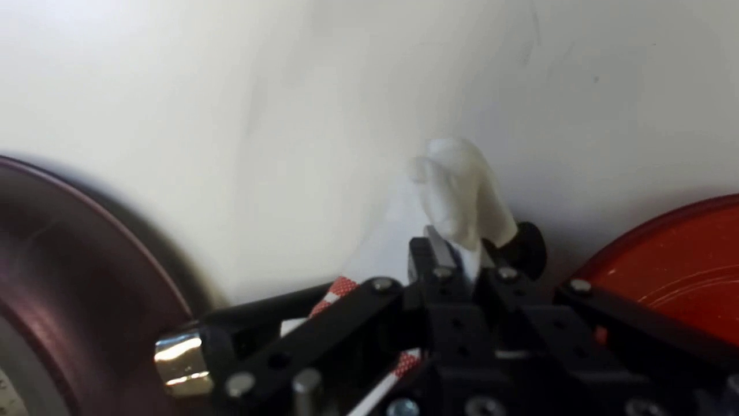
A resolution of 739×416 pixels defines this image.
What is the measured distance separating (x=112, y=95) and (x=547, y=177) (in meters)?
0.252

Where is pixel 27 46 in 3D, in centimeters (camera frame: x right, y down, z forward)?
(-19.7, -9.3, 24.4)

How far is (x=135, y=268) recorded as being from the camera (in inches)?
8.95

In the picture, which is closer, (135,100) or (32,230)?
(32,230)

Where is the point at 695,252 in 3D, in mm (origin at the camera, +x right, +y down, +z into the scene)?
(167, 23, 217)

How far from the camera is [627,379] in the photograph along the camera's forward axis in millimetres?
79

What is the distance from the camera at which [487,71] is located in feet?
0.756

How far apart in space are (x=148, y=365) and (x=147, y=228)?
0.265 feet

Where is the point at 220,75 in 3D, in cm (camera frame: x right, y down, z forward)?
(-8.5, -7.5, 24.0)

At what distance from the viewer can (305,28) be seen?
0.235 m

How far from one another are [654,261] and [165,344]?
0.251 meters

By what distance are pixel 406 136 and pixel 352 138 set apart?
0.100 ft

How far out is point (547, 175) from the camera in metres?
0.235

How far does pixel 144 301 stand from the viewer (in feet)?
0.730

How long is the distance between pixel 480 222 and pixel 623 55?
5.45 inches

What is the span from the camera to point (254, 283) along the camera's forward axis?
0.253m

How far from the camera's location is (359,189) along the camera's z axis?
0.242m

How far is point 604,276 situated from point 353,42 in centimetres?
18.3

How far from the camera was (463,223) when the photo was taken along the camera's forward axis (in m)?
0.152

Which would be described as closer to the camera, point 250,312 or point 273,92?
point 250,312
